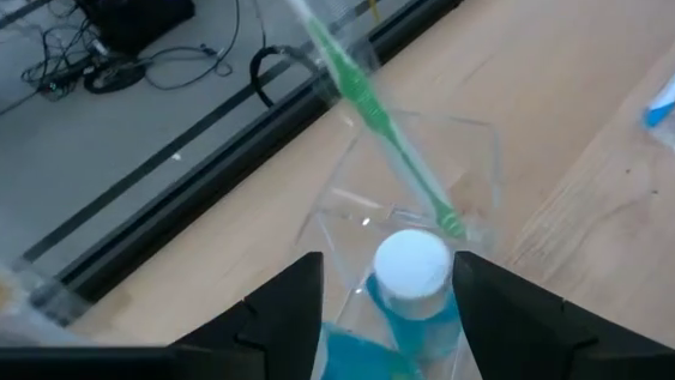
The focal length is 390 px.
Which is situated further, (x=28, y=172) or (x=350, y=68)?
(x=28, y=172)

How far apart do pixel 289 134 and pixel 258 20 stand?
1.916 m

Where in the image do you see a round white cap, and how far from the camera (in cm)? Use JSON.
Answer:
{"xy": [414, 291], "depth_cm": 10.6}

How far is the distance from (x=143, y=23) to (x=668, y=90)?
2.281 meters

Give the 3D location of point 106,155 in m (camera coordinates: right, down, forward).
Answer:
(-0.954, -0.143, 1.629)

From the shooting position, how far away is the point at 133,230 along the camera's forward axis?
0.244 m

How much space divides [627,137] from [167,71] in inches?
78.56

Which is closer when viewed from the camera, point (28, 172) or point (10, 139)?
point (28, 172)

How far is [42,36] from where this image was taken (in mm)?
2121

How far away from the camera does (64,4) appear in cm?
207.5

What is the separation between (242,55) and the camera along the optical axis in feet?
6.008

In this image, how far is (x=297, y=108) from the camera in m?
0.277

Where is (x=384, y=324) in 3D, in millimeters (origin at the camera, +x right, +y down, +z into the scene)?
(24, 68, 195)

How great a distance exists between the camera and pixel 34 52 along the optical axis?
222.7cm

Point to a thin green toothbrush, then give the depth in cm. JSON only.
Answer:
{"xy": [378, 112], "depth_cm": 15.5}

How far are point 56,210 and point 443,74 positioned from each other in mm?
1681

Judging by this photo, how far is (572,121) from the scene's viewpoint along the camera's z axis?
243 mm

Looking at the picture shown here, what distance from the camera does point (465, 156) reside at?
244 millimetres

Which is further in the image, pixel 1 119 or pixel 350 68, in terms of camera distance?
pixel 1 119
